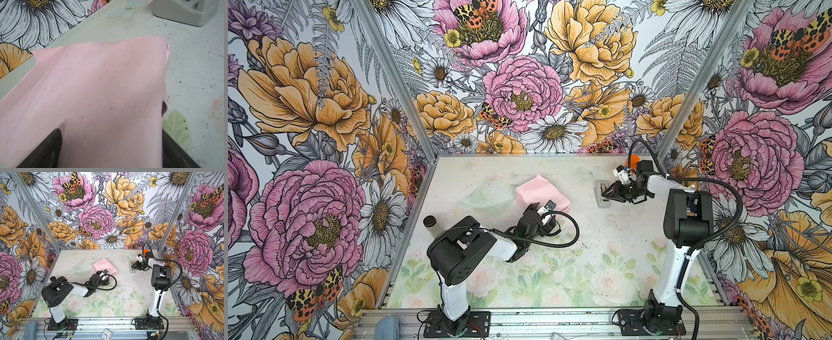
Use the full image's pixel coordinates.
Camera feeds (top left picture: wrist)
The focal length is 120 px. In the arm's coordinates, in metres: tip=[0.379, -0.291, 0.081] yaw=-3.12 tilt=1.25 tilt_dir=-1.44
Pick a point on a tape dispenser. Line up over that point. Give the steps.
Tape dispenser: pixel (181, 8)
Spot straight below the gripper: (107, 136)
Error right in the picture ≈ 0.141 m
Error up in the picture ≈ 0.205 m
Picture right, in the arm's axes = (cos(yaw), sin(yaw)) = (cos(-3.12), sin(-3.12)) = (-1.000, -0.022)
Picture up, in the arm's axes = (-sin(yaw), cos(yaw)) = (0.022, -1.000)
Move = error right × picture right + error up × picture up = 0.141 × (-1.000, -0.022) + 0.205 × (0.022, -1.000) = (-0.136, -0.208) m
Goal = tip + move = (0.379, -0.291) + (-0.136, -0.208) = (0.243, -0.499) m
Distance to move = √((-0.136)² + (-0.208)²) = 0.249 m
Lined up to begin with (within 0.02 m)? 0.249 ≥ 0.02, so no
